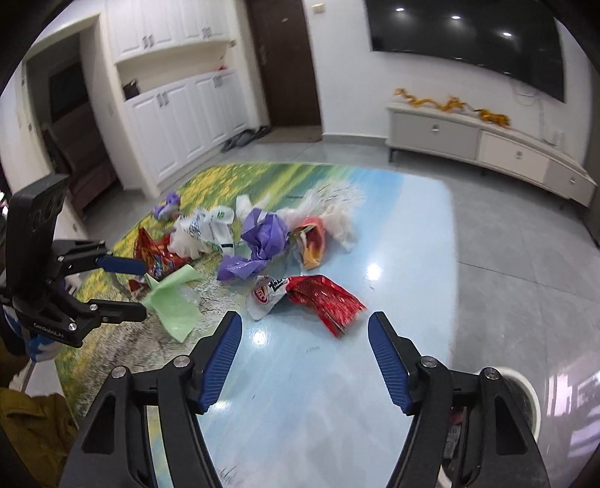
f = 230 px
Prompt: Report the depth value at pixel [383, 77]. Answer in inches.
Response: around 49.5 inches

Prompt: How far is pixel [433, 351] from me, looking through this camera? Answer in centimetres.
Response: around 15.9 centimetres

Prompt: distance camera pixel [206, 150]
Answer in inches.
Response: around 81.8 inches

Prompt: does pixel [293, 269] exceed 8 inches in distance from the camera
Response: yes

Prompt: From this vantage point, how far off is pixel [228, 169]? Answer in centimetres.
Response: around 50.8 centimetres

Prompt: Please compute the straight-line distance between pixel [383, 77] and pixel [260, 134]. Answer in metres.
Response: around 1.575 metres

